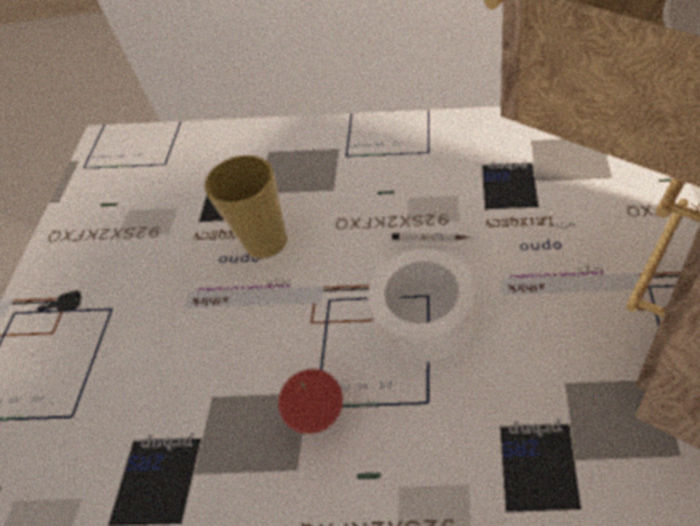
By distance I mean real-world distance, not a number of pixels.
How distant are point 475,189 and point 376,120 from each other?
191 mm

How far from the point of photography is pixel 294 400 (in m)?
0.60

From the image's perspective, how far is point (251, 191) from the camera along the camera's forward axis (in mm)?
758

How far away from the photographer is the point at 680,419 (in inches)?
20.99

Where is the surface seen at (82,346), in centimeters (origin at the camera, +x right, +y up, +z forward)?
(-27.9, -8.7, 74.1)

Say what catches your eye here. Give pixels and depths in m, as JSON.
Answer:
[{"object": "cup", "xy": [254, 213], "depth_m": 0.700}]

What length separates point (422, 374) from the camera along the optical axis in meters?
0.65

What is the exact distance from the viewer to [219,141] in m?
0.91

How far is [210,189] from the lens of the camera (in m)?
0.71

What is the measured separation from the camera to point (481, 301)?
68.4 cm

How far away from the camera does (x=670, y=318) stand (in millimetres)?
486

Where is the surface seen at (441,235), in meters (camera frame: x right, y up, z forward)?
(0.108, 0.032, 0.736)
